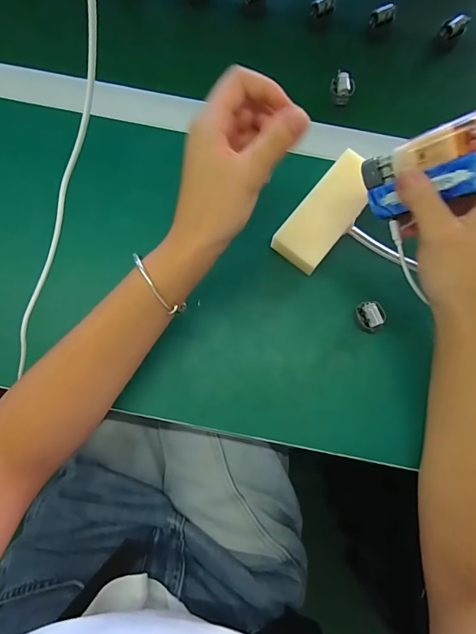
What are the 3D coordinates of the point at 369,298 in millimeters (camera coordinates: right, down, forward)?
(127, -18, 368)

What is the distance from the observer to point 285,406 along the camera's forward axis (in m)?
0.36

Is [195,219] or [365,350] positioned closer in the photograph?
[195,219]

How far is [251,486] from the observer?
1.379ft

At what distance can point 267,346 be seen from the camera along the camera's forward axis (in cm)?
36.3

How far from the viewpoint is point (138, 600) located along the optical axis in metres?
0.34

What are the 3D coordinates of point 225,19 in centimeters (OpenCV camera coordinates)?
(-1.6, -36.5, 47.0)

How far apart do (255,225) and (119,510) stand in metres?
0.35

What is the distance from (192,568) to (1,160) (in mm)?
481

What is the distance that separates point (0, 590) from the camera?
1.290 ft

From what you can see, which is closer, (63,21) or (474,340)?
(474,340)

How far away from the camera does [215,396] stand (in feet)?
1.17

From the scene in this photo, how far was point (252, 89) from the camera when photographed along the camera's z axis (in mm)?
263

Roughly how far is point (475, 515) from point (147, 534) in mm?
330

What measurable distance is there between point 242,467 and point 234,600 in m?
0.13

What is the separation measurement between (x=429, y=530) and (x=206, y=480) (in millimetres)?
224

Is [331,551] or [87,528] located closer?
[87,528]

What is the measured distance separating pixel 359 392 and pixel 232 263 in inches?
6.90

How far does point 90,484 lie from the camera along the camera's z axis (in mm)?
437

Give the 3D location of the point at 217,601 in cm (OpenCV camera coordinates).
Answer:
(-2.2, 29.3, 38.5)

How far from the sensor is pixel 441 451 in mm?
311

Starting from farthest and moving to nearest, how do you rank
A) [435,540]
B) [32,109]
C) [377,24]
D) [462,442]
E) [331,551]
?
[331,551] → [377,24] → [32,109] → [435,540] → [462,442]

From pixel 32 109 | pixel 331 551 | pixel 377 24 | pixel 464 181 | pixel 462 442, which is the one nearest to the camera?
pixel 464 181
